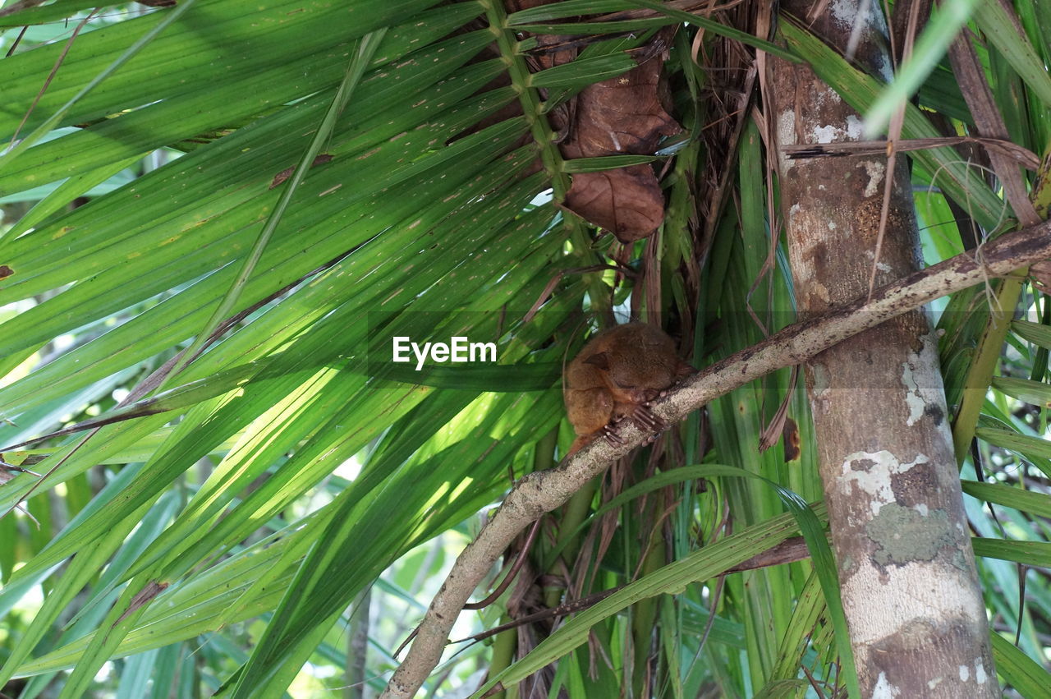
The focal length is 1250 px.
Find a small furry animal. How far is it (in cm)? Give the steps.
Pixel: (619, 380)
Endpoints: (567, 454), (667, 335)
Span in pixels = √((667 - 567)² + (454 - 335)²) = 155 px
Actual span ≈ 11.4 cm
Depth = focal length · actual span / span in pixels = 1250 · 11.4 / 155 = 91.9 cm
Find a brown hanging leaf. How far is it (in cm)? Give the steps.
Pixel: (620, 134)
Endpoints: (614, 235), (629, 71)
Span in pixels = √((629 - 614)² + (235 - 71)²) = 165 px
Actual span ≈ 11.6 cm
Depth = focal length · actual span / span in pixels = 1250 · 11.6 / 165 = 87.9 cm
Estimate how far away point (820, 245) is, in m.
0.77
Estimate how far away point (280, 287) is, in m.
0.80
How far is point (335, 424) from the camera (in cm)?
87.7
